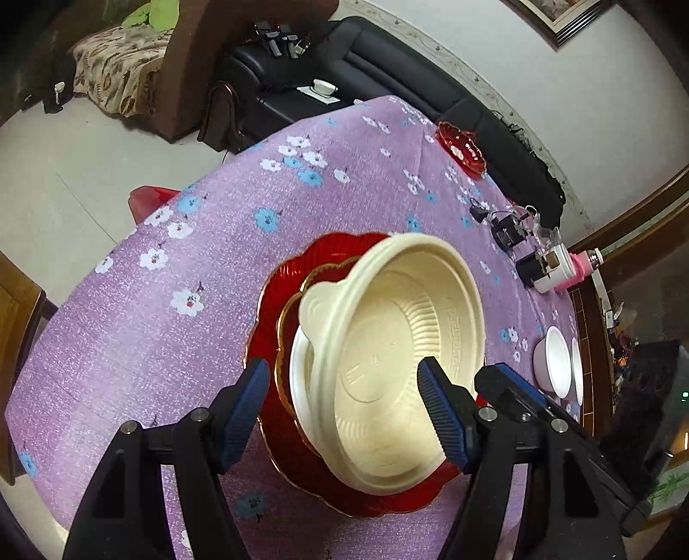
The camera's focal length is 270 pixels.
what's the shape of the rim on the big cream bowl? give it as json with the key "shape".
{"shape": "round"}
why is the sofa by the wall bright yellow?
the sofa by the wall is actually black, not yellow.
How far into the scene is the desk cloth near <173, 259>, counting from the camera (cm)?
15.3cm
I'm trying to tell which is farther from the camera, the spot at pixel <228, 322> or the spot at pixel <440, 227>.
the spot at pixel <440, 227>
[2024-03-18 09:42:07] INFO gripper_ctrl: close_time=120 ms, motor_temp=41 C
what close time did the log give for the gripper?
the log gave a close time of 120 ms.
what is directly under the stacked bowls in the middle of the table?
red plates with scalloped edges
The cream bowl near <388, 345> — depth (cm)?
17.6cm
